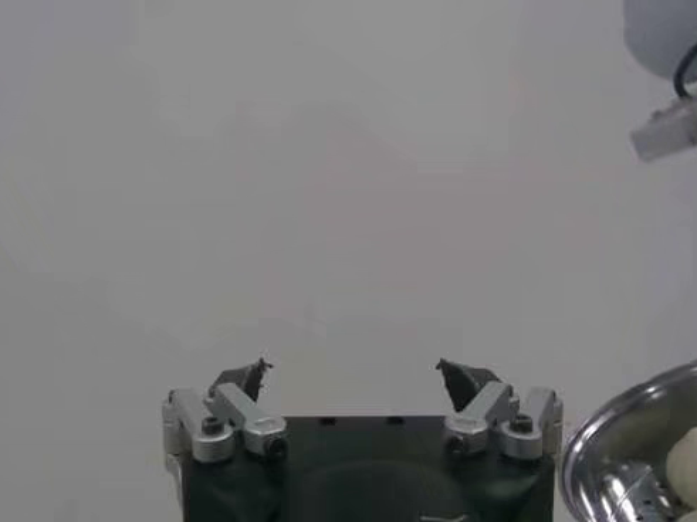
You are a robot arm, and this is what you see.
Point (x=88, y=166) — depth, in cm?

55.3 centimetres, roughly.

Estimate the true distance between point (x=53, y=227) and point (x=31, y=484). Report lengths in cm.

Somewhere around 31.0 centimetres.

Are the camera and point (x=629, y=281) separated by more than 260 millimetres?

Yes

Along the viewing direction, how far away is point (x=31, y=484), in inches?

Point (x=31, y=484) sits about 21.2 inches away.

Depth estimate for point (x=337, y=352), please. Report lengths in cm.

Looks like 59.2 centimetres.

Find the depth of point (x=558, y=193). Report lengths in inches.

Close to 24.9 inches.

